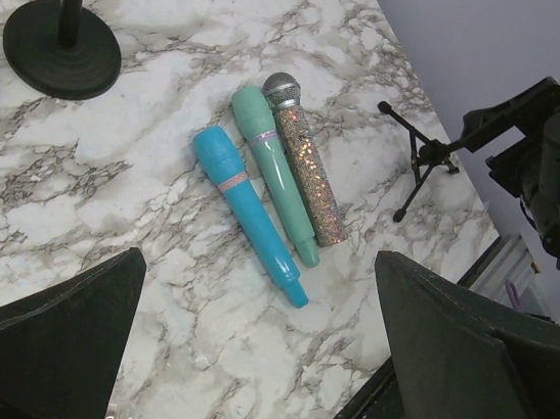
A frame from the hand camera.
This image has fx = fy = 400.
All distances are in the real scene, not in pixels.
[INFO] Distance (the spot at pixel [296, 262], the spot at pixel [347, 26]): 42.0 cm
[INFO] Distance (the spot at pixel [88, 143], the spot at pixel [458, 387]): 41.9 cm
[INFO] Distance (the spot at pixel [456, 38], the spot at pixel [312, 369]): 60.5 cm
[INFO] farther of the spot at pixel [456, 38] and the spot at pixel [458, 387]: the spot at pixel [456, 38]
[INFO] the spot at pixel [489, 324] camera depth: 7.9 cm
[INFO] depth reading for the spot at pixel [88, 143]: 41.4 cm
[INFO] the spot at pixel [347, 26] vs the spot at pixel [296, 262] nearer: the spot at pixel [296, 262]
